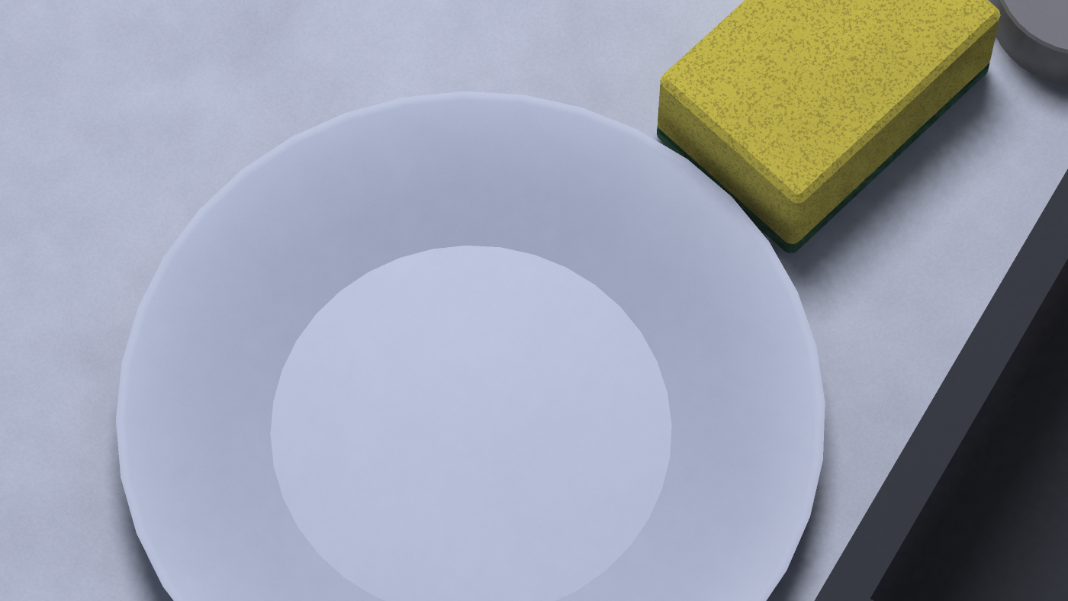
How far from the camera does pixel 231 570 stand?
4.360 feet

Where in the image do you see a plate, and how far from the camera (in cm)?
(471,371), 136.4 cm

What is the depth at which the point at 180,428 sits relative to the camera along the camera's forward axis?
1.346 meters

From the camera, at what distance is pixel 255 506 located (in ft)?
4.405

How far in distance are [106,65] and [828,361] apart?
0.242 m

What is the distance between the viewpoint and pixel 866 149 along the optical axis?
53.63 inches

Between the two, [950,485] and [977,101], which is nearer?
[950,485]

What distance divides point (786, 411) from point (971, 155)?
11.0cm

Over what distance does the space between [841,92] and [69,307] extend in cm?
24.2

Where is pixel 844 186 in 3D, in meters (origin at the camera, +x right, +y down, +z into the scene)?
(0.094, -0.034, 1.372)

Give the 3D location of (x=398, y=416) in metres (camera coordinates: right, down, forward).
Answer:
(-0.040, 0.035, 1.358)

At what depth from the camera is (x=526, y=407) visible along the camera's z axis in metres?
1.359

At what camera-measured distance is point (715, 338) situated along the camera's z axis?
4.465 ft

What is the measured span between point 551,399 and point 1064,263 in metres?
0.163

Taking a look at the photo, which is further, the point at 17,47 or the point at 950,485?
the point at 17,47

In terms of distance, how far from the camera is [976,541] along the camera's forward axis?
1344 mm

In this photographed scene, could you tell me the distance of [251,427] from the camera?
1354 millimetres
